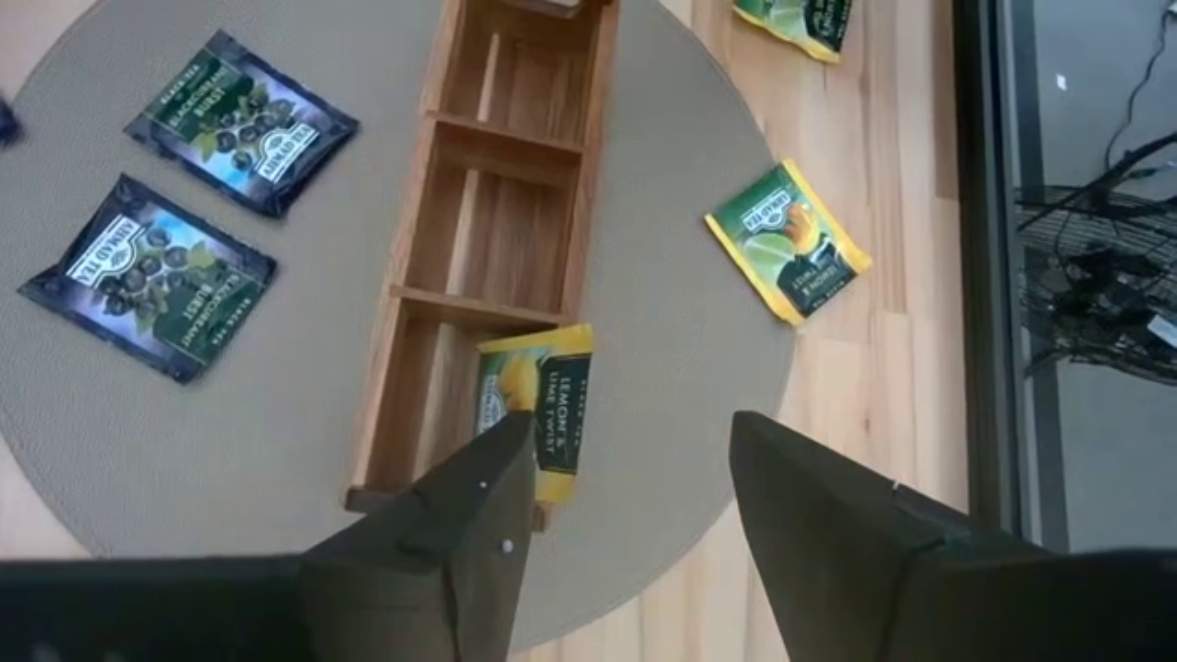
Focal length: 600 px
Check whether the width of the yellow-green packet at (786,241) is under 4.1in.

yes

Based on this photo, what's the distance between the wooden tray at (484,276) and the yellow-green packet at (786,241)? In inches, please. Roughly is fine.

6in

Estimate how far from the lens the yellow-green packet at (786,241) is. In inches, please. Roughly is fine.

13in

